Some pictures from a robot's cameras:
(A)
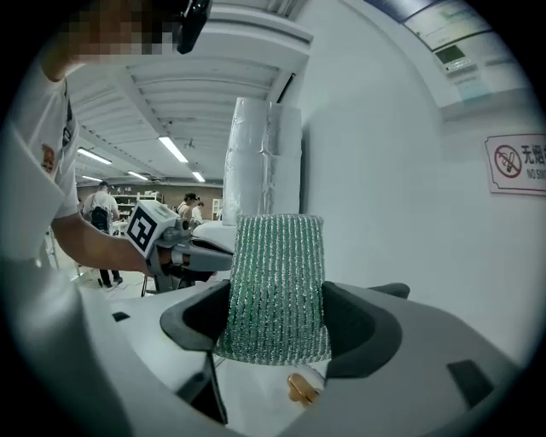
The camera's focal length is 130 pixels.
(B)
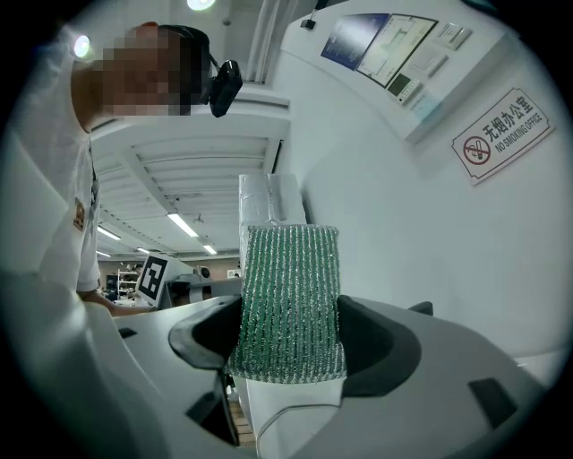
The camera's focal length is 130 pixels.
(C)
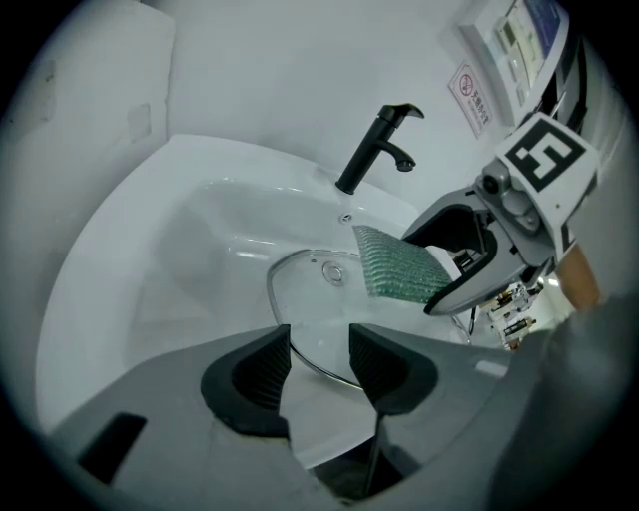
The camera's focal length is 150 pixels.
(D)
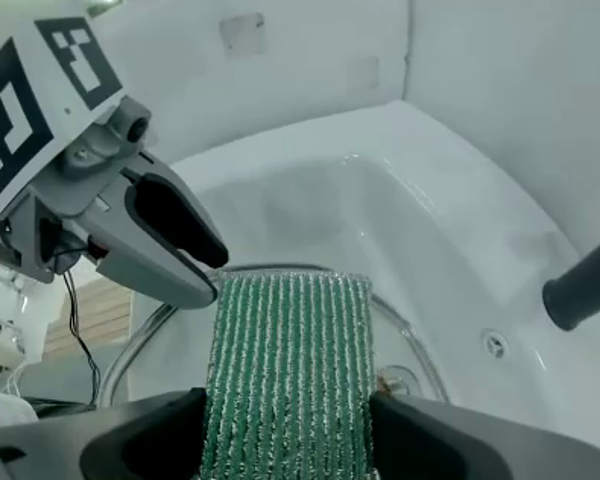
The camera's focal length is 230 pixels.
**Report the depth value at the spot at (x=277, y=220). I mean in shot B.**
704 mm.

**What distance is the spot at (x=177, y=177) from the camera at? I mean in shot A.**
4495 mm.

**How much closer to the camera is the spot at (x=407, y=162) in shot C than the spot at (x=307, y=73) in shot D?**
140 mm.

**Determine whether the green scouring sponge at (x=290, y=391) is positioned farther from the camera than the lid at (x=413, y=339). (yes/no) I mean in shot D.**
No.

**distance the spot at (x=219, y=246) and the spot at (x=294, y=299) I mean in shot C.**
147 mm.

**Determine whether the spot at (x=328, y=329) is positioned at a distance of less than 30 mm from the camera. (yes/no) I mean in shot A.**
No.

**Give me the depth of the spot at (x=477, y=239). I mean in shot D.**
179 mm.

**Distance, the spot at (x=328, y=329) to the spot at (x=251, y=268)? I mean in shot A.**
67 mm.

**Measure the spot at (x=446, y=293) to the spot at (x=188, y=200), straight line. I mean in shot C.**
275 mm.

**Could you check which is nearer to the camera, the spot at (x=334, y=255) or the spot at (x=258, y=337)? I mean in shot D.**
The spot at (x=258, y=337).

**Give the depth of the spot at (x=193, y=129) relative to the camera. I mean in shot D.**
323 mm.

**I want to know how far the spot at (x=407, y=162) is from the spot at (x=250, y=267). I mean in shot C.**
290 mm.

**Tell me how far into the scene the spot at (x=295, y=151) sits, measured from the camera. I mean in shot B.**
1024 mm.

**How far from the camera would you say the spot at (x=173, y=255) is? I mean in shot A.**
162 mm.

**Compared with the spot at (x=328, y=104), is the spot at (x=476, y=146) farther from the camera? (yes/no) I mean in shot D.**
No.

